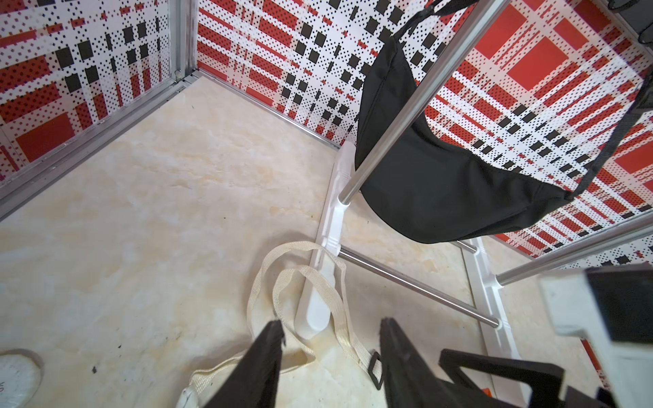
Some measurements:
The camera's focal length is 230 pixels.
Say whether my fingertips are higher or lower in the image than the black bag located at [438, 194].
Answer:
The fingertips are lower in the image.
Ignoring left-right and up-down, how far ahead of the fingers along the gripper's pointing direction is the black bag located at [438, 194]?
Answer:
About 24.9cm along the axis.
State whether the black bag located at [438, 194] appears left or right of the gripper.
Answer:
Looks like right.
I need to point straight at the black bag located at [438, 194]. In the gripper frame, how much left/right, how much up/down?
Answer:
The gripper should go 16.3cm to the right and 5.8cm down.
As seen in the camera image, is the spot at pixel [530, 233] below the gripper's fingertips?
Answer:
No.
